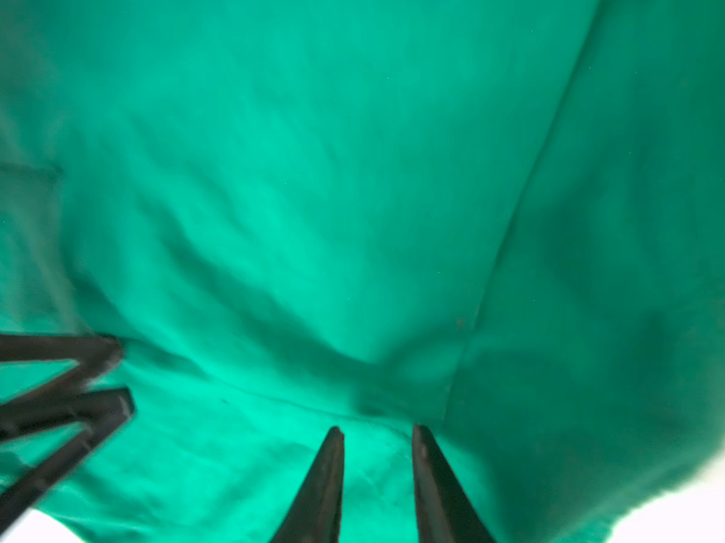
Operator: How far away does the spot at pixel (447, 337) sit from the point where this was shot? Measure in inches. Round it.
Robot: 4 inches
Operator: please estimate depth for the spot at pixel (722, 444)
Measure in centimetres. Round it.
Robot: 7 centimetres
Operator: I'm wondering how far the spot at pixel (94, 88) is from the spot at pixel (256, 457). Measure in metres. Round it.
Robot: 0.15 metres
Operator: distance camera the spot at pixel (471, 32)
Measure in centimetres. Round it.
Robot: 7 centimetres
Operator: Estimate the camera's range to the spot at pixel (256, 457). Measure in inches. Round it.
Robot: 5 inches
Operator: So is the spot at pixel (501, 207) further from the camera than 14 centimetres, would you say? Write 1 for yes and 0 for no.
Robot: 0
